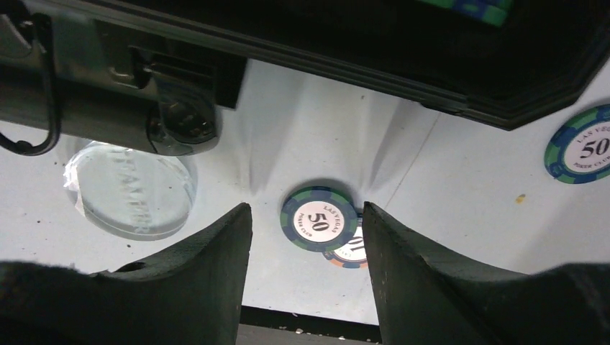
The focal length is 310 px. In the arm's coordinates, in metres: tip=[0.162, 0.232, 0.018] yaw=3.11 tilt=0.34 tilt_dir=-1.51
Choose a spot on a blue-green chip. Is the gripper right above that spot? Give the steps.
Blue-green chip: at (319, 217)
Going straight down, the gripper lands at: (306, 201)
Error right in the picture: about 0.006 m
Error up in the picture: about -0.010 m
Picture right, in the arm's axes = (cos(yaw), sin(yaw)) = (cos(3.11), sin(3.11)) = (-1.000, 0.032)
Picture up, in the arm's axes = (-sin(yaw), cos(yaw)) = (-0.032, -1.000)
Move = error right * picture right + error up * picture up = 0.006 * (-1.000, 0.032) + (-0.010) * (-0.032, -1.000) = (-0.006, 0.010) m
New position = tip + move = (0.162, 0.232) + (-0.006, 0.010) = (0.156, 0.242) m
Length of the move = sqrt((-0.006)^2 + 0.010^2) = 0.012 m
Lined up (within 0.02 m)? 0.012 < 0.02, so yes
